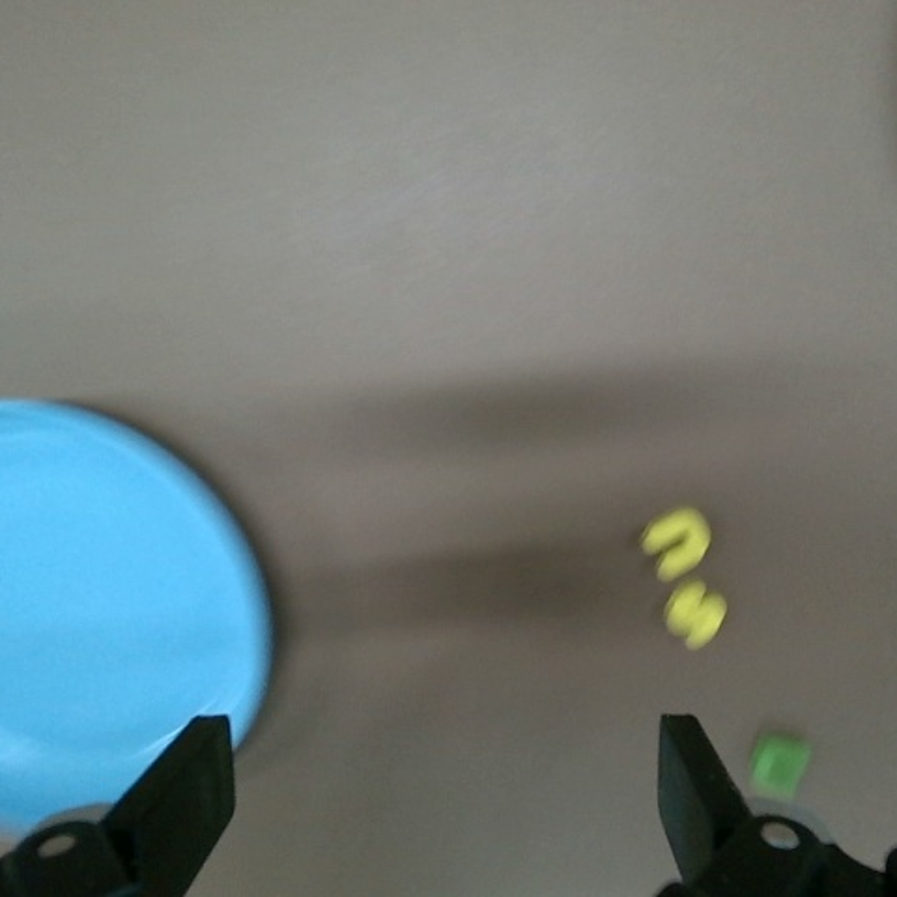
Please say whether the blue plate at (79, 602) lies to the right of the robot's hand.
no

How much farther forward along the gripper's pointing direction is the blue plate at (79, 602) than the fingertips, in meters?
0.158

